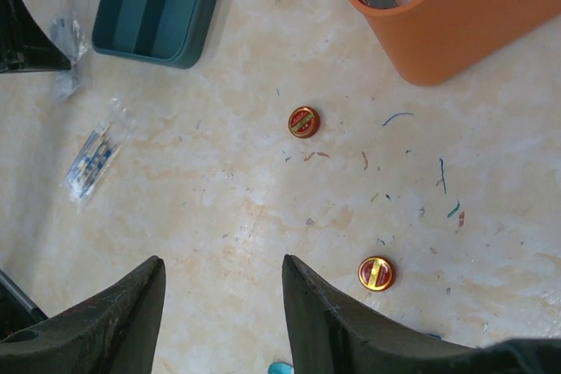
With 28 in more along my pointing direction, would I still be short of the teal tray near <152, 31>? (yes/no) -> no
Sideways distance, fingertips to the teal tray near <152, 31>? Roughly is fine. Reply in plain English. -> The horizontal offset in the image from the tool tip to the teal tray near <152, 31> is 9 cm to the left.
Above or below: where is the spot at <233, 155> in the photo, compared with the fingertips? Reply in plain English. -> The spot at <233, 155> appears above the fingertips in the photo.
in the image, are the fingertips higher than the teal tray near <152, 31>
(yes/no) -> No.
